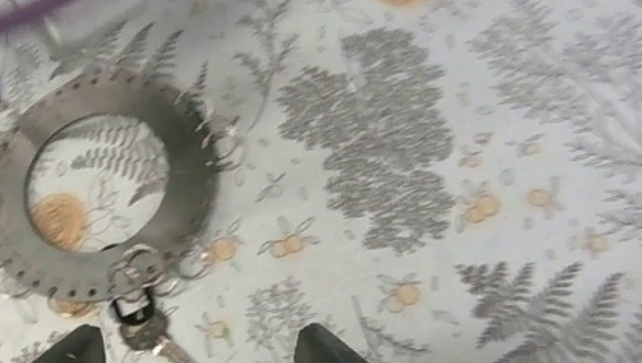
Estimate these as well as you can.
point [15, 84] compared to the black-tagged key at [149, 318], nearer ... the black-tagged key at [149, 318]
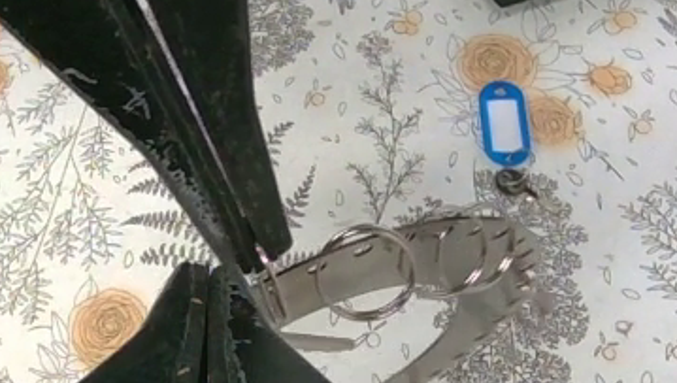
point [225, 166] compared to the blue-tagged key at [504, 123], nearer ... point [225, 166]
